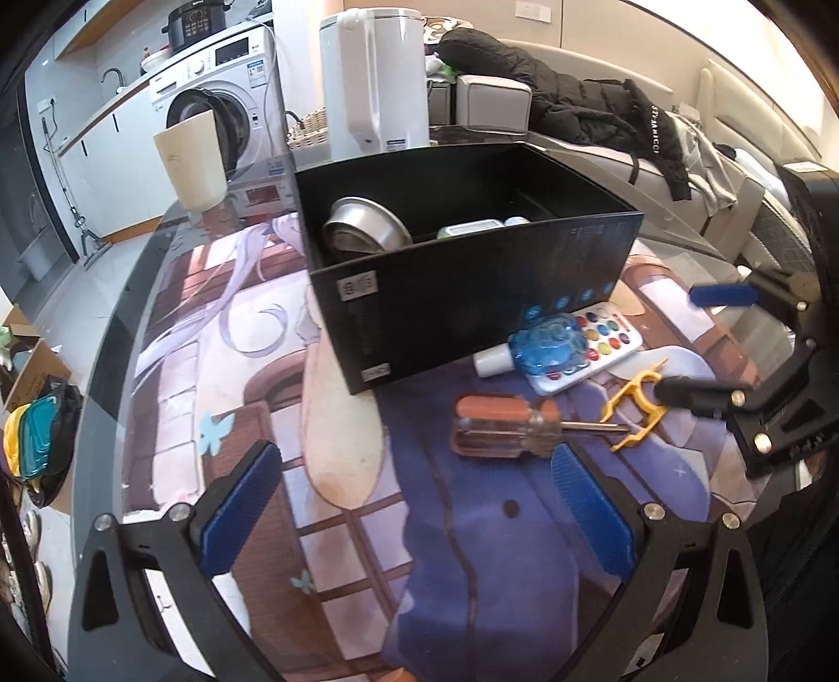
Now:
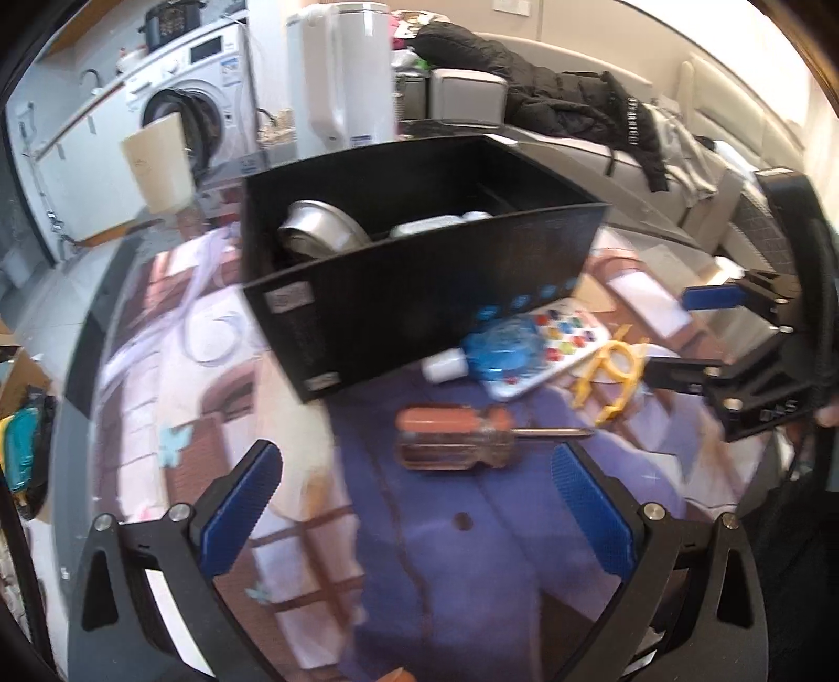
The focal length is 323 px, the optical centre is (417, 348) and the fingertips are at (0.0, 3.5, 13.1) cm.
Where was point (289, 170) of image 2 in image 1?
[335, 168]
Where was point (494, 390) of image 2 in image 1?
[539, 384]
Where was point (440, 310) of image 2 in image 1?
[487, 308]
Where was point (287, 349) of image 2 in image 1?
[344, 339]
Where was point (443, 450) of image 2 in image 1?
[496, 438]
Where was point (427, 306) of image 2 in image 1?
[474, 304]
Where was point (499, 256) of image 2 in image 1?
[543, 259]
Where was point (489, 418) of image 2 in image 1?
[538, 409]
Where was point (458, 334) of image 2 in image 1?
[505, 331]
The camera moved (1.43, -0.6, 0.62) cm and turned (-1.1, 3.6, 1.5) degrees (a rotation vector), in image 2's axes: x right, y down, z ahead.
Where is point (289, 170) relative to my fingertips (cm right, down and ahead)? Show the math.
Same point in image 1: (335, 168)
Lens distortion: too large to triangulate
Estimated depth ≈ 16.1 cm
Right of the camera ≈ -7.7 cm
Down from the camera ≈ -10.7 cm
From the fingertips = (right, down, depth) − fingertips = (-7.7, -10.7, 16.1) − (0.0, 3.5, 13.1) = (-7.7, -14.2, 3.0) cm
Between the fingers? no
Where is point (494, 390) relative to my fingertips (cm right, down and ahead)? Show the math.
Same point in image 1: (539, 384)
Lens distortion: too large to triangulate
Estimated depth ≈ 14.4 cm
Right of the camera = (x − centre x) × depth / focal length = (494 − 417) × 14.4 / 323 = 3.4 cm
Down from the camera = (y − centre y) × depth / focal length = (390 − 348) × 14.4 / 323 = 1.9 cm
From the fingertips = (right, down, depth) − fingertips = (3.4, 1.9, 14.4) − (0.0, 3.5, 13.1) = (3.4, -1.6, 1.3) cm
Between the fingers? no
